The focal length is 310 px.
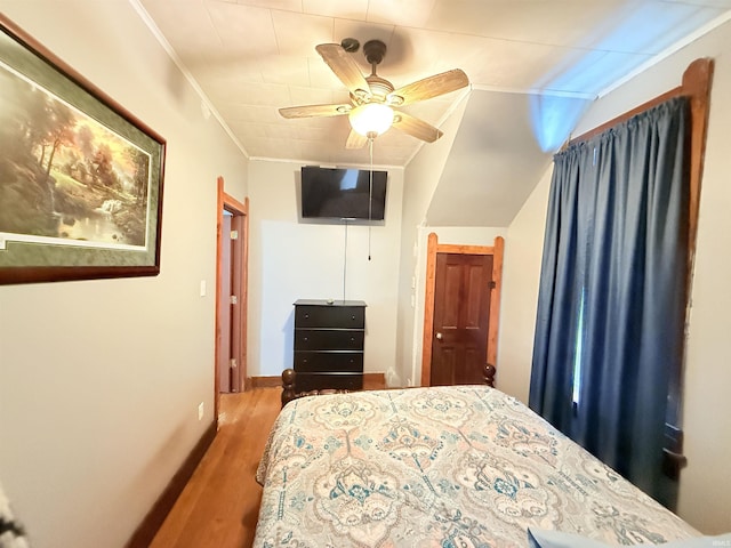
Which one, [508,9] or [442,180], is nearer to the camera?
[508,9]

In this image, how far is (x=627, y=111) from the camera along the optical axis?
1.81 meters

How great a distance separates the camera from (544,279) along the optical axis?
224 centimetres

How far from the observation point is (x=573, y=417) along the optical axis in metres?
1.98

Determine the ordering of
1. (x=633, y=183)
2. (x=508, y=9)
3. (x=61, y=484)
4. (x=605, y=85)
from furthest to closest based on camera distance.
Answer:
1. (x=605, y=85)
2. (x=633, y=183)
3. (x=508, y=9)
4. (x=61, y=484)

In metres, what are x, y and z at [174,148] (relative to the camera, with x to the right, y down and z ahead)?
(-1.10, -0.72, 1.80)

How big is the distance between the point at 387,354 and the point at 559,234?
238 cm

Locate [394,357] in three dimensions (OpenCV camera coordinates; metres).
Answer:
(0.36, 1.03, 3.86)

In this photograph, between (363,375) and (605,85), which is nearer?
(605,85)

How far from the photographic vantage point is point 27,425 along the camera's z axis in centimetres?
96

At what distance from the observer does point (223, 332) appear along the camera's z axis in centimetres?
333

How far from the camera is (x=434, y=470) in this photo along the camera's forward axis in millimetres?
1278

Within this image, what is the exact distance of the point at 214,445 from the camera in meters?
2.52

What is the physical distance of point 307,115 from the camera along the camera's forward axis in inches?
67.8

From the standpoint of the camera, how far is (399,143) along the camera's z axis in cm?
297

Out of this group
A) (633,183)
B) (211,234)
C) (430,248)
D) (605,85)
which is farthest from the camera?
(430,248)

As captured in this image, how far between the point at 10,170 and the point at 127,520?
5.10ft

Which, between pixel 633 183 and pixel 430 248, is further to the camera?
pixel 430 248

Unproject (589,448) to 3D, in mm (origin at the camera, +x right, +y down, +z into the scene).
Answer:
(1303, 1011, 1828)

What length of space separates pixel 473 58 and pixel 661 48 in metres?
0.91

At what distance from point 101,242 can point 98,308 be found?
0.86ft

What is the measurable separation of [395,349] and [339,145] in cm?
239

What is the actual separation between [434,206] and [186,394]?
239 cm
